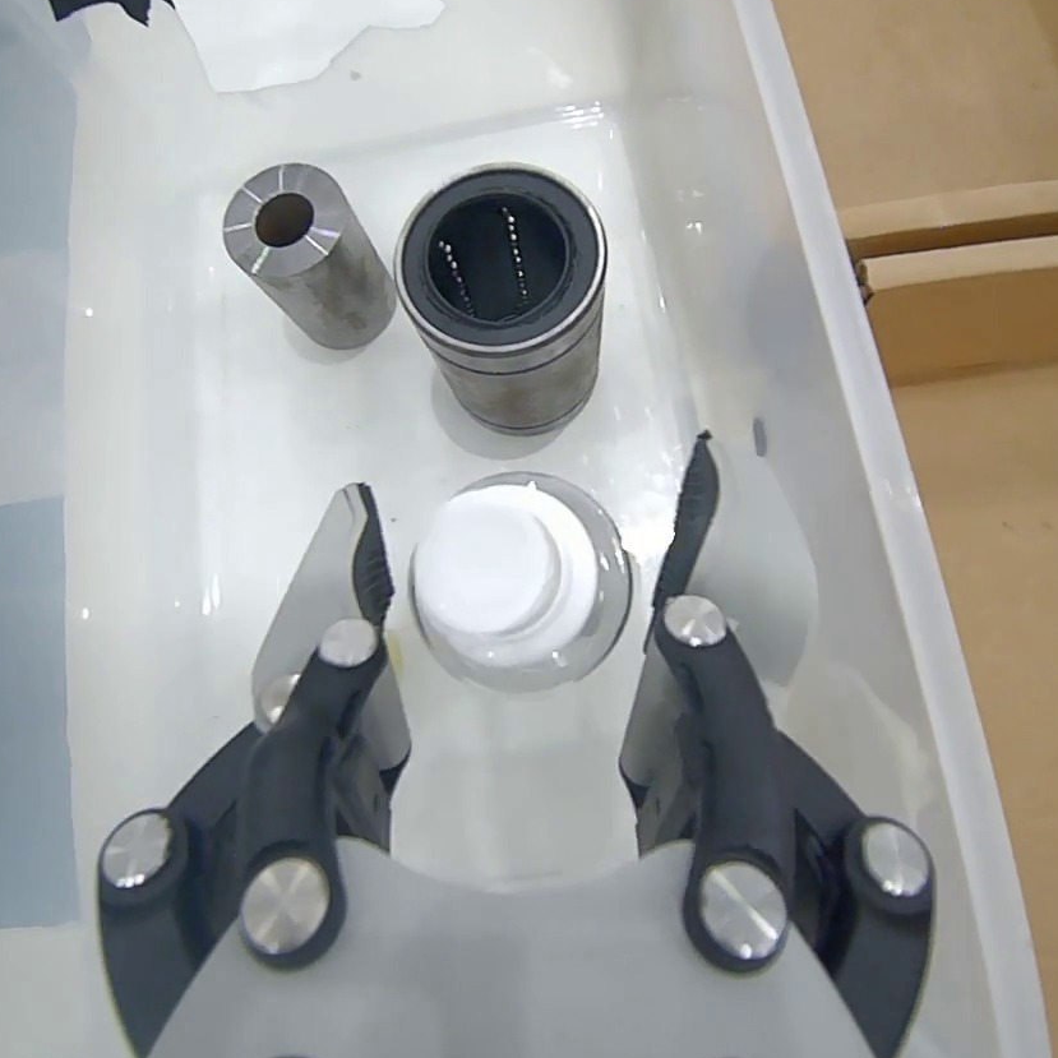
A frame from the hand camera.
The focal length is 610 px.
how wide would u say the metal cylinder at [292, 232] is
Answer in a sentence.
The width across the metal cylinder at [292, 232] works out to 3.5 cm.
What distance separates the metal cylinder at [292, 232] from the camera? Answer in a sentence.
From the look of it, the metal cylinder at [292, 232] is 18.6 cm from the camera.
